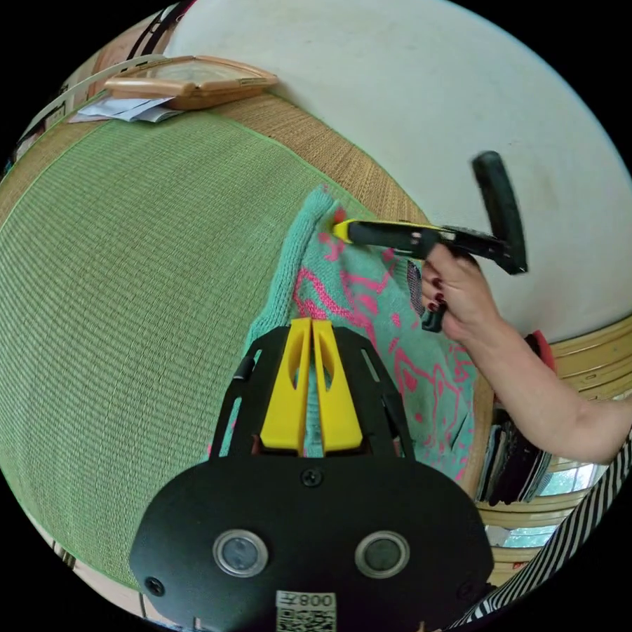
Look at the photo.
depth of the green sweater jacket at (365, 302): 264 mm
the spot at pixel (292, 276) depth value: 214 mm
the spot at pixel (323, 482) distance from viewpoint: 43 mm
farther item, the spot at pixel (442, 182) vs the spot at pixel (423, 409): the spot at pixel (442, 182)
the green sweater jacket at (365, 302)–the spot at pixel (292, 276) distance: 109 mm
direct distance the spot at pixel (144, 301)–the spot at pixel (423, 409): 400 mm
